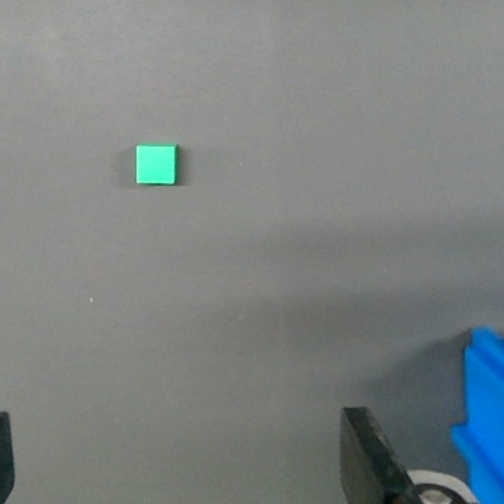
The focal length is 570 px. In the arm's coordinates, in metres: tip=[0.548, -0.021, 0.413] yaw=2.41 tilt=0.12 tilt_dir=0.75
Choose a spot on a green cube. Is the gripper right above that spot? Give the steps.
Green cube: pixel (156, 159)
Spot straight below the gripper: (207, 213)
Offset right in the picture: about -0.047 m
Offset up in the picture: about 0.057 m
Picture right, in the arm's axes = (cos(yaw), sin(yaw)) = (cos(2.41), sin(2.41)) = (-0.744, 0.668)
Picture up, in the arm's axes = (-sin(yaw), cos(yaw)) = (-0.668, -0.744)
Move = offset right * picture right + offset up * picture up = -0.047 * (-0.744, 0.668) + 0.057 * (-0.668, -0.744) = (-0.003, -0.074) m
Target = tip + move = (0.548, -0.021) + (-0.003, -0.074) = (0.545, -0.095) m
Length of the move = sqrt((-0.003)^2 + (-0.074)^2) = 0.074 m
Lined up (within 0.02 m)? 0.074 >= 0.02, so no
